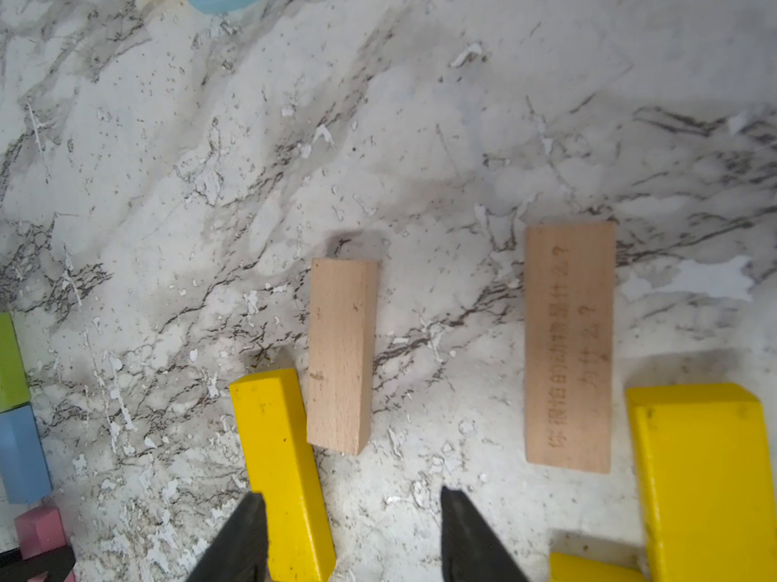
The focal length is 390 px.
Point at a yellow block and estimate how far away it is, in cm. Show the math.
Position in the image: (266, 394)
Edges: (251, 487), (317, 473)
Span in pixels = √((317 − 251)² + (487 − 473)²) = 67 px
Physical span ≈ 3.2 cm
Depth = focal length × physical span / span in pixels = 390 × 3.2 / 67 = 18.6 cm
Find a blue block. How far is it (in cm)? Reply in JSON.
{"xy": [20, 459], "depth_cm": 26.0}
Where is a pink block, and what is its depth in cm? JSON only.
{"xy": [39, 525], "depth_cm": 25.6}
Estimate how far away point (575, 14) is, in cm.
12.6
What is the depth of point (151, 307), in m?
0.216
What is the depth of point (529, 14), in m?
0.131
